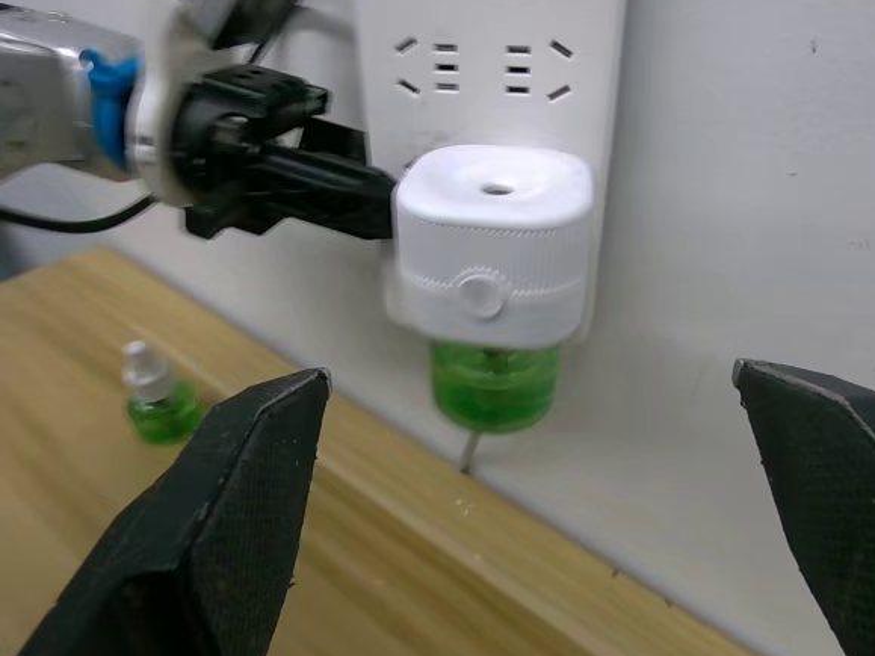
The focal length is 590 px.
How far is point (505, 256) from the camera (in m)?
0.161
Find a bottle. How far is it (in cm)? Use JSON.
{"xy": [162, 405], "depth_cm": 38.4}
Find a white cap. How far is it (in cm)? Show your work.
Position in the image: (148, 377)
Edge pixels: (131, 342), (160, 399)
Span in pixels = √((160 − 131)² + (399 − 342)²) = 64 px
Real span ≈ 4.1 cm
Distance = focal length × real span / span in pixels = 590 × 4.1 / 64 = 37.8 cm
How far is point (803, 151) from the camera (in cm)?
21.2
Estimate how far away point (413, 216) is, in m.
0.167
